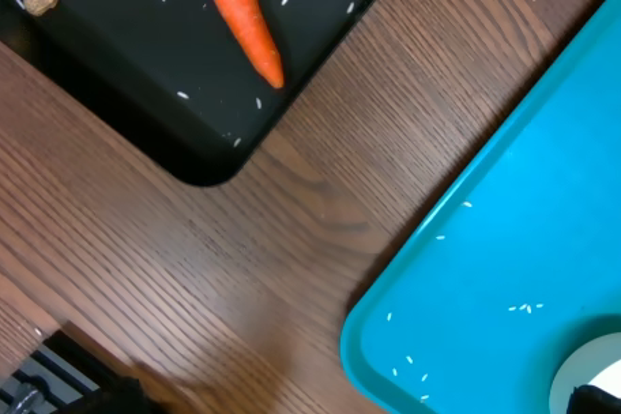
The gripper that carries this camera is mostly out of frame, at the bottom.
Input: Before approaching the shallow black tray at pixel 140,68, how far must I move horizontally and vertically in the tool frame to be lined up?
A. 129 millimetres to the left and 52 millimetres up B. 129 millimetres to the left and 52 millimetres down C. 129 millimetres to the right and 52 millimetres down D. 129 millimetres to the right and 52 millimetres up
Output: A.
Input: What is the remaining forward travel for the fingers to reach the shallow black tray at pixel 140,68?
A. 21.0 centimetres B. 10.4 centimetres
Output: A.
